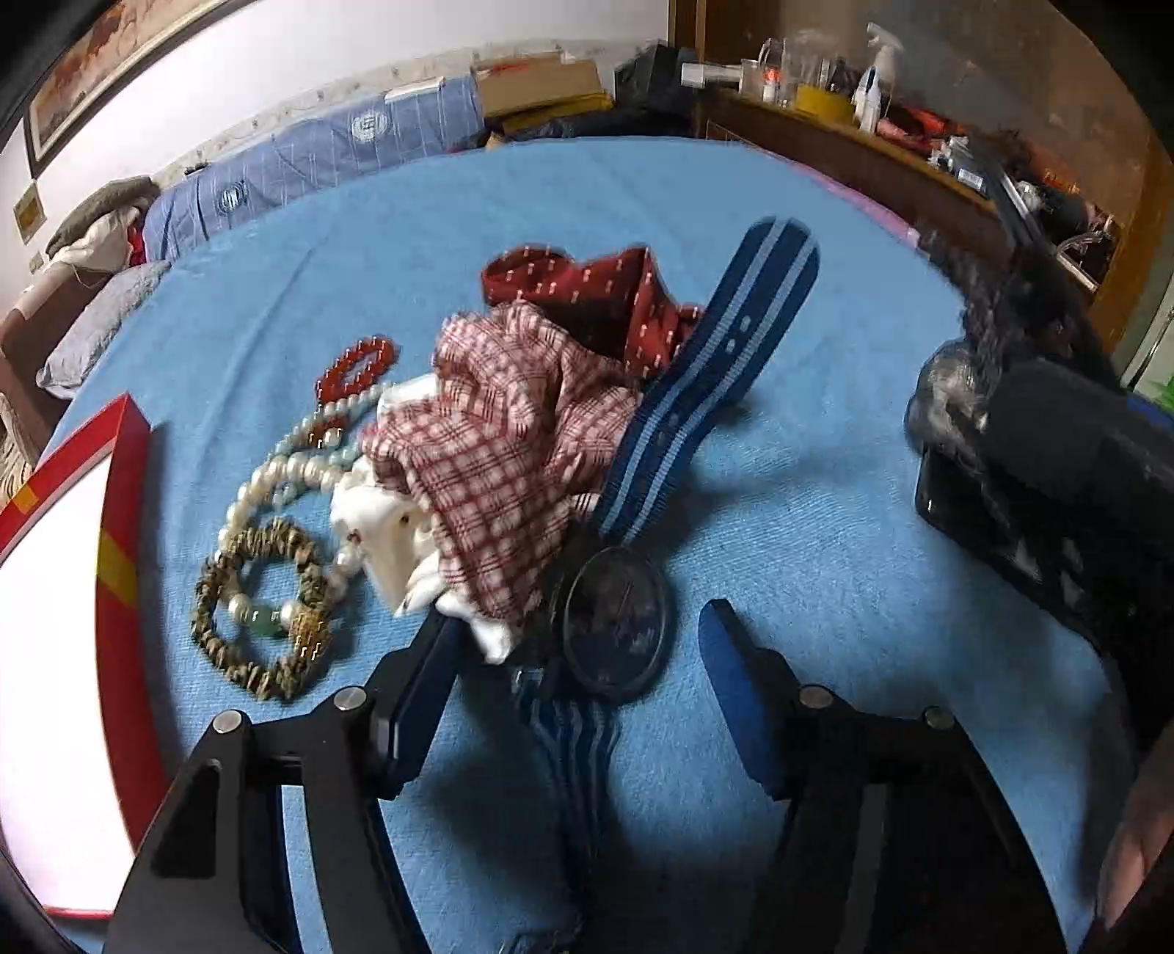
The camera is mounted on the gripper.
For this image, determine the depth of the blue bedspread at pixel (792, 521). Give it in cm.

14.3 cm

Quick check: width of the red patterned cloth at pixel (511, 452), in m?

0.052 m

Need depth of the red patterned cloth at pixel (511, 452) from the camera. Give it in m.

0.105 m

